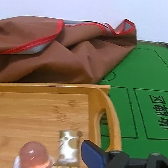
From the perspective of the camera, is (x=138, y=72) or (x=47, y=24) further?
(x=138, y=72)

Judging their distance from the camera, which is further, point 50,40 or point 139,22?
point 139,22

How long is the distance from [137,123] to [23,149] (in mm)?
195

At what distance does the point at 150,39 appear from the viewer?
0.77 meters

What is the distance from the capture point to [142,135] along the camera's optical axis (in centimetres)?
27.9

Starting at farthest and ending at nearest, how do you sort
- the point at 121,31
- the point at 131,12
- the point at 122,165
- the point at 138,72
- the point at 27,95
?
the point at 131,12 → the point at 121,31 → the point at 138,72 → the point at 27,95 → the point at 122,165

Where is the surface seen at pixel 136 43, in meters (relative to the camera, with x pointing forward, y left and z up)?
(0.698, -0.209, 0.154)

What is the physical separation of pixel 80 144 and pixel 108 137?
5.3 centimetres

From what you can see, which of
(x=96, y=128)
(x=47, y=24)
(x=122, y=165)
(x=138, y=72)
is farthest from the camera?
(x=138, y=72)

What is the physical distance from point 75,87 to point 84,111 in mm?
58

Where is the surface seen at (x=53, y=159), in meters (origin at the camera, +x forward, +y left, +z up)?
(0.215, 0.035, -0.094)

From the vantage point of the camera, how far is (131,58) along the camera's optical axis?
57.8cm

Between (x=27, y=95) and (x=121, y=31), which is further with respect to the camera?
(x=121, y=31)

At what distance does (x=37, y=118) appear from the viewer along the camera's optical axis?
28.7cm

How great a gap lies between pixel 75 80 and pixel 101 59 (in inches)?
4.48

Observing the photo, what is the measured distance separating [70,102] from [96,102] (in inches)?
1.99

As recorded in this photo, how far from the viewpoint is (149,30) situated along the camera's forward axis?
75.4cm

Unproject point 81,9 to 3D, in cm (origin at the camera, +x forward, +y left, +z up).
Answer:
(73.7, -0.3, 31.0)

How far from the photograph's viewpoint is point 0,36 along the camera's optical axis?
37.1cm

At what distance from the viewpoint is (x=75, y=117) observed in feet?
0.97

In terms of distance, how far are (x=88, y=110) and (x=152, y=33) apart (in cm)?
59.7

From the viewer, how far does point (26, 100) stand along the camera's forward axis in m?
0.33

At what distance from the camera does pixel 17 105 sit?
0.31m
